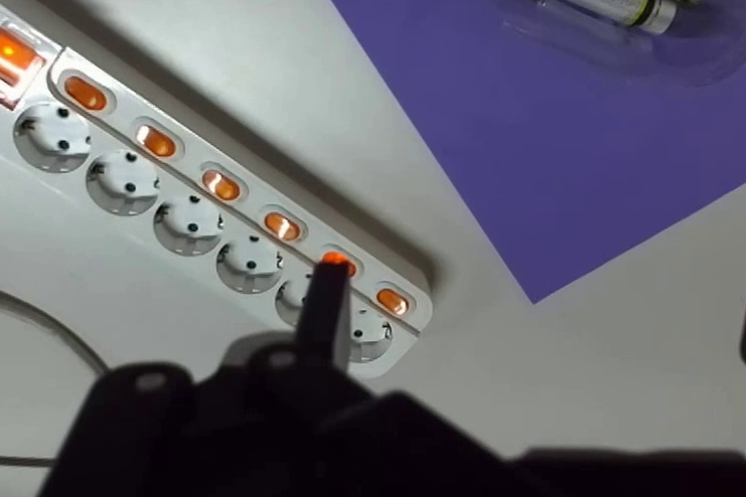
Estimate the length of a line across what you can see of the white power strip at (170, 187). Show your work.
Physical size ≈ 7.9 cm
Opposite edges: (137, 240), (211, 124)
Size in the image = √((211 - 137)² + (240 - 124)²) = 138 px
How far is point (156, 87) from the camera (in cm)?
41.1
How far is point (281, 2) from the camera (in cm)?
41.0
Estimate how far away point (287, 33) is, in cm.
41.8
